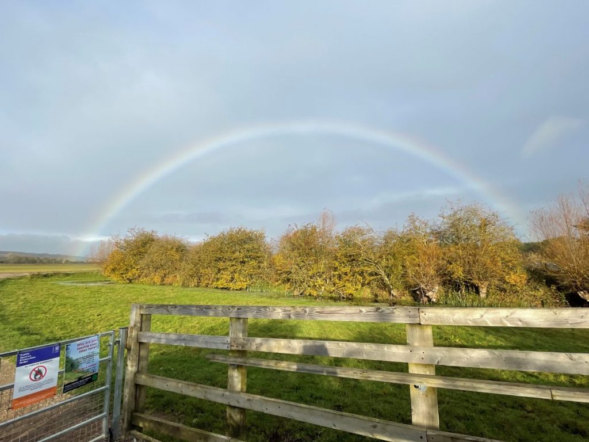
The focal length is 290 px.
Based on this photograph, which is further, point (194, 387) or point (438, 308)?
point (194, 387)

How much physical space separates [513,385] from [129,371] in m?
4.38

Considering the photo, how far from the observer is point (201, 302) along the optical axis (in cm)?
1456

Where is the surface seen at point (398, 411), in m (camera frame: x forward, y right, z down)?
(4.45, 1.58, 2.90)

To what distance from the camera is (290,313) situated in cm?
312

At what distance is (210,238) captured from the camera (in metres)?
24.9

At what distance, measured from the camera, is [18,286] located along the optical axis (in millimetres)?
21625

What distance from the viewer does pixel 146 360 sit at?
13.3 ft

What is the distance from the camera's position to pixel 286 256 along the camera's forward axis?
20438mm

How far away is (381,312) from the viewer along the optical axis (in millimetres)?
2688

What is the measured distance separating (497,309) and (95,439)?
4747 mm

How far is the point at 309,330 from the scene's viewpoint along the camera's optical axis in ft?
29.8

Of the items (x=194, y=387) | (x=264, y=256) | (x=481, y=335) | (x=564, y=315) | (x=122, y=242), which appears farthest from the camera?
(x=122, y=242)

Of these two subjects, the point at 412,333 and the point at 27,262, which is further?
the point at 27,262

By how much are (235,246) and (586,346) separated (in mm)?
20390

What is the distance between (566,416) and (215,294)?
1698 centimetres

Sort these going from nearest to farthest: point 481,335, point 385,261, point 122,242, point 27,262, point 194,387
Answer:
point 194,387, point 481,335, point 385,261, point 122,242, point 27,262

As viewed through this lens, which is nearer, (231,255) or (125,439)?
(125,439)

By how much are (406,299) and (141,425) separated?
15.2m

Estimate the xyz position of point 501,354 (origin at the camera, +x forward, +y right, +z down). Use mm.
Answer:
(2244, 1590, 1021)

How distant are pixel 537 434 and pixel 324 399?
9.59ft

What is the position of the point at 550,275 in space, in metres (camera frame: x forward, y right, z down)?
(13.93, 12.17, 2.61)

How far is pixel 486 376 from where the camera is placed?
18.2 ft
